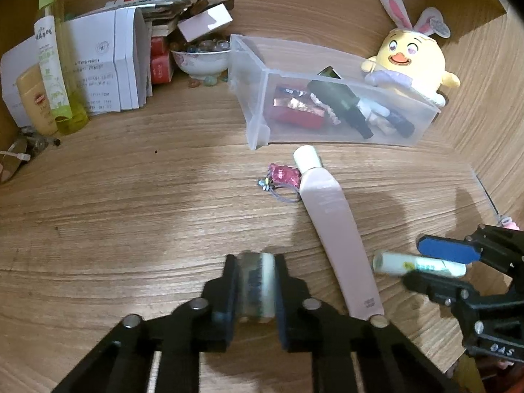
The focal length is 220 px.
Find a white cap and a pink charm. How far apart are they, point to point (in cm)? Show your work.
White cap: at (305, 155), depth ~ 17.8 cm
Pink charm: at (285, 174), depth ~ 18.0 cm
Difference in the image plane ~ 2.4 cm
Depth difference = 18.0 - 17.8 = 0.2 cm
Distance = sqrt(difference in the image plane**2 + depth difference**2) = sqrt(2.4**2 + 0.2**2) = 2.4 cm
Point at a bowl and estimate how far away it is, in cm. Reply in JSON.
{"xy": [198, 65], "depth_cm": 25.7}
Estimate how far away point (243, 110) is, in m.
0.223
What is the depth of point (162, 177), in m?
0.169
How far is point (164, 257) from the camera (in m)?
0.130
